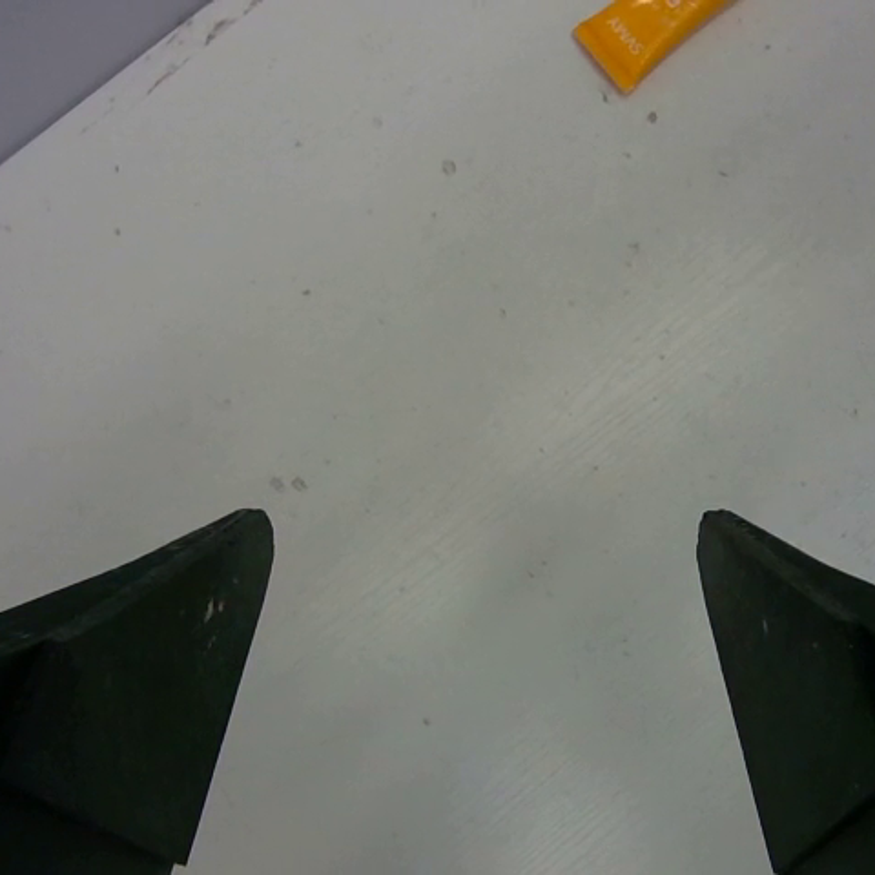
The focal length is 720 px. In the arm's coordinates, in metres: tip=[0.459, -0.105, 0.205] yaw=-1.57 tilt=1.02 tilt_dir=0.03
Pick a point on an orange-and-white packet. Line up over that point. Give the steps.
Orange-and-white packet: at (633, 35)
Spot straight below the gripper: (522, 536)
Error right in the image ≈ 0.060 m
Error up in the image ≈ 0.251 m
Image right, in the arm's axes = (cos(yaw), sin(yaw)) = (cos(-1.57), sin(-1.57)) = (0.001, -1.000)
Image up, in the arm's axes = (-sin(yaw), cos(yaw)) = (1.000, 0.001)
Move = error right · image right + error up · image up = 0.060 · (0.001, -1.000) + 0.251 · (1.000, 0.001) = (0.251, -0.060) m
New position = tip + move = (0.459, -0.105) + (0.251, -0.060) = (0.710, -0.165) m
Length of the move = √(0.251² + (-0.060)²) = 0.258 m
Lined up to begin with (within 0.02 m)? 0.258 ≥ 0.02, so no
